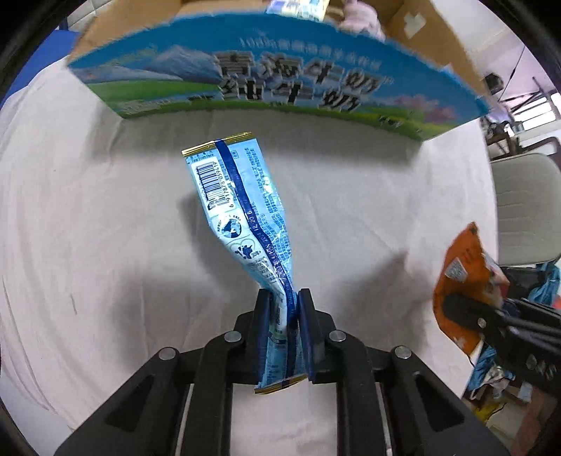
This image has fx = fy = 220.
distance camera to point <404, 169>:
18.2 centimeters
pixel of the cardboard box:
<281, 84>
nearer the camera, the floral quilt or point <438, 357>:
not in view
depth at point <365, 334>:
17.3 centimeters
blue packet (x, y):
<245, 218>
